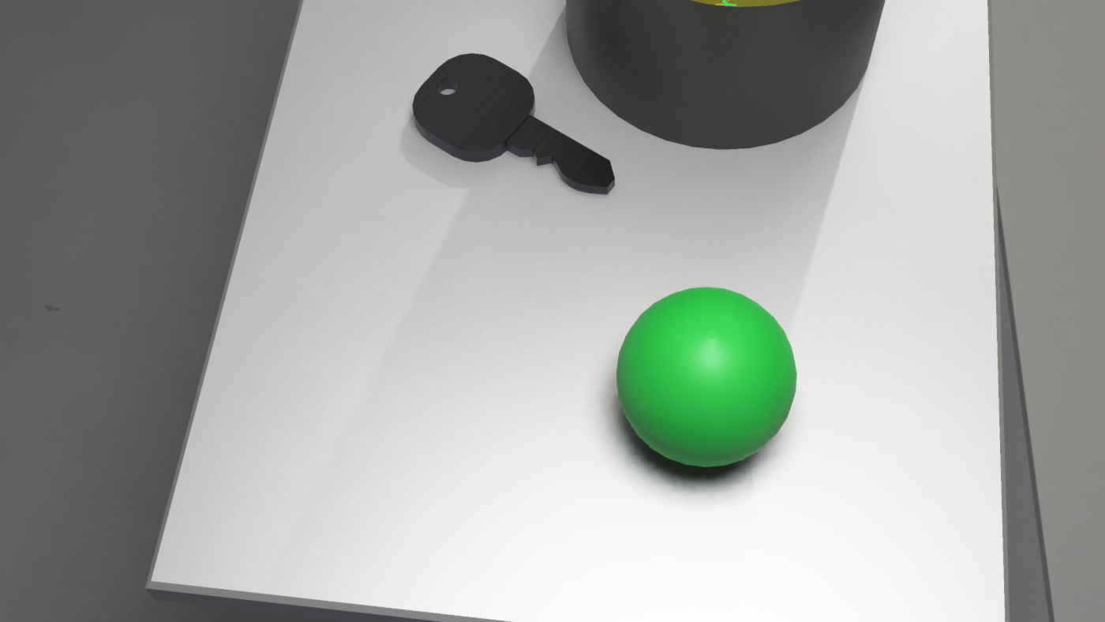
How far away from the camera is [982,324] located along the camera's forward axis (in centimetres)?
25.4

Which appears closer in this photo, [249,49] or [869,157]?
[869,157]

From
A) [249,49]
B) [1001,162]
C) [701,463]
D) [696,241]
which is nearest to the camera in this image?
[701,463]

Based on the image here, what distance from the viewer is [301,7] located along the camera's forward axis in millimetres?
292

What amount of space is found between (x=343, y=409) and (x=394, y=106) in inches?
2.52

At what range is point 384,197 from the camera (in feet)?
0.884

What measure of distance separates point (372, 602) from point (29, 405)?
0.690 feet

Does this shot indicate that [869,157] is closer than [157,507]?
Yes

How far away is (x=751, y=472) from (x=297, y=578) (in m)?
0.076

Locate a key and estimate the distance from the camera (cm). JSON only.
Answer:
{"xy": [500, 121], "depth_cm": 27.3}

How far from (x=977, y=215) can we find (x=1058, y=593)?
3.658ft

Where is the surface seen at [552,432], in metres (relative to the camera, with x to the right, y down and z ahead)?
(0.000, 0.020, 0.246)

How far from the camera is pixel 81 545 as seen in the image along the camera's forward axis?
38.6 centimetres

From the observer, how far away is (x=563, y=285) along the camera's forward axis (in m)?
0.260

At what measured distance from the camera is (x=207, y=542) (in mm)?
238

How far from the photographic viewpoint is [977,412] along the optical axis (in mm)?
246

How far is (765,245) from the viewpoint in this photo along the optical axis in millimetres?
263

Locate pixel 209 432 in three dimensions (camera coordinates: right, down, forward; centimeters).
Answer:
(-5.8, 2.1, 24.7)
